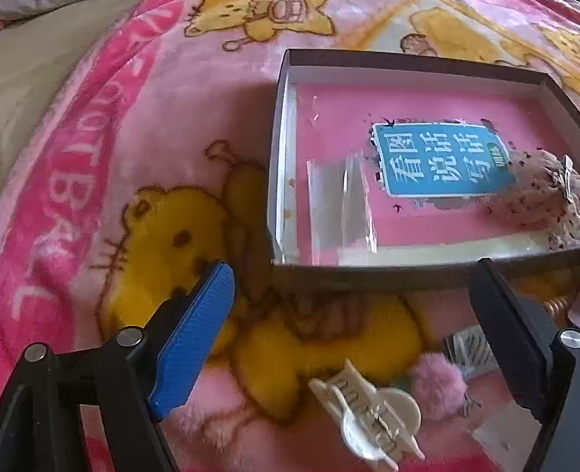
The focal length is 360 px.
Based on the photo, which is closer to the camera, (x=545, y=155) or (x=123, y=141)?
(x=545, y=155)

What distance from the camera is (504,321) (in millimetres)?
83

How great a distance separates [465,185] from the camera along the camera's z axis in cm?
26.3

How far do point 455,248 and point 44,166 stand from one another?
1.177ft

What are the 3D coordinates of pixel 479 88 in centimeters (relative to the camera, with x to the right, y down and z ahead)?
(20.3, -15.5, 32.7)

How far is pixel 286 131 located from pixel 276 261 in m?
0.147

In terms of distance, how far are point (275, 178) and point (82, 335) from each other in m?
0.171

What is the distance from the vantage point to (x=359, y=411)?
0.535 feet

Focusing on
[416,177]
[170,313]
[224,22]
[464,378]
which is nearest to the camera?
[170,313]

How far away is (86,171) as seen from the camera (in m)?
0.279

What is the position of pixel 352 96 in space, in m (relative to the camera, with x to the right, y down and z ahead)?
(0.059, -0.132, 0.323)

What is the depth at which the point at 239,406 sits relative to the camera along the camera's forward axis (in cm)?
18.7

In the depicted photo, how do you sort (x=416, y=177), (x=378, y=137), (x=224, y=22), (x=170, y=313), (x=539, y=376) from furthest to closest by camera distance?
1. (x=224, y=22)
2. (x=378, y=137)
3. (x=416, y=177)
4. (x=170, y=313)
5. (x=539, y=376)

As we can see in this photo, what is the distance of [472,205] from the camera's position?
0.828 feet

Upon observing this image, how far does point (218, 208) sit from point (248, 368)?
0.113 meters

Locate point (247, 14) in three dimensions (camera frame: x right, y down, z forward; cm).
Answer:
(-6.9, -29.5, 42.3)

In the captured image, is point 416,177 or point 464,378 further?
point 416,177

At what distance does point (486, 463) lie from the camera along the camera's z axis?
0.166 m

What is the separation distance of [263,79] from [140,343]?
1.024 ft

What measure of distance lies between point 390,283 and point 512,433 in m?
0.126

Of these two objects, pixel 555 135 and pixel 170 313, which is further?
pixel 555 135

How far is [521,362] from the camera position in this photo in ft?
0.235

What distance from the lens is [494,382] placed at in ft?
0.625
